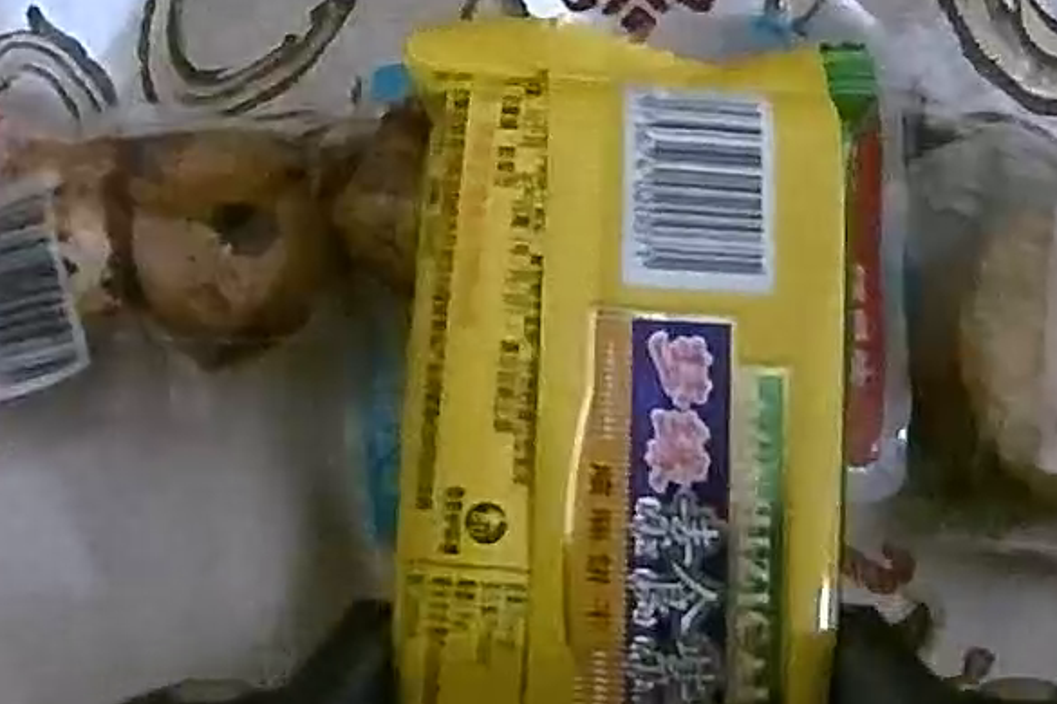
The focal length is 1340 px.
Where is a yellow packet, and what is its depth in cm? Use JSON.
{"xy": [618, 537], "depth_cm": 14.5}
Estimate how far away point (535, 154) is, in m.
0.15
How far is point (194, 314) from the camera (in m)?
0.16
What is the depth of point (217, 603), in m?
0.16
